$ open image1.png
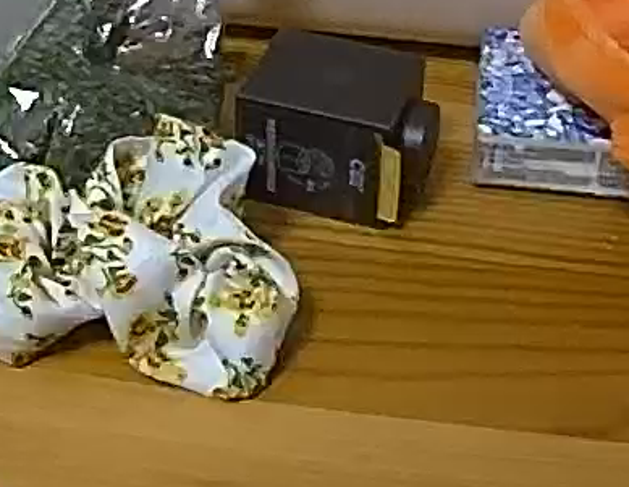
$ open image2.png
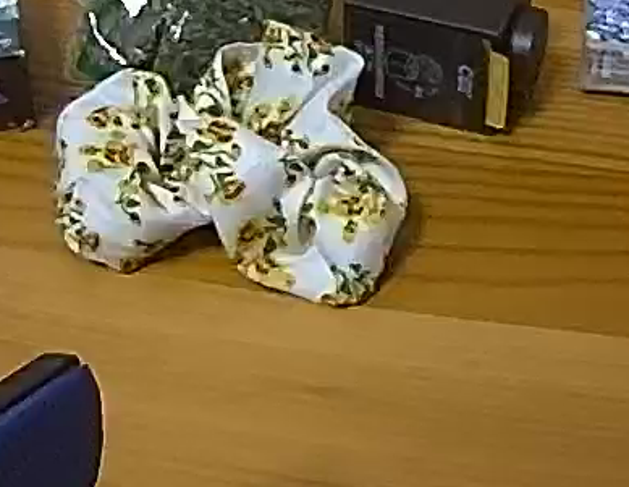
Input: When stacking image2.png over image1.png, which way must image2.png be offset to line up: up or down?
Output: down
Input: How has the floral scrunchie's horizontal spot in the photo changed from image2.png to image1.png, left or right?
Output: left
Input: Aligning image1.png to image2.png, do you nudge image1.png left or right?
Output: right
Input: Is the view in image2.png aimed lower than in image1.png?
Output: yes
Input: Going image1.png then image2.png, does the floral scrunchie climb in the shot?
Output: yes
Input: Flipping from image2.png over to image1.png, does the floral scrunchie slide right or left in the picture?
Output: left
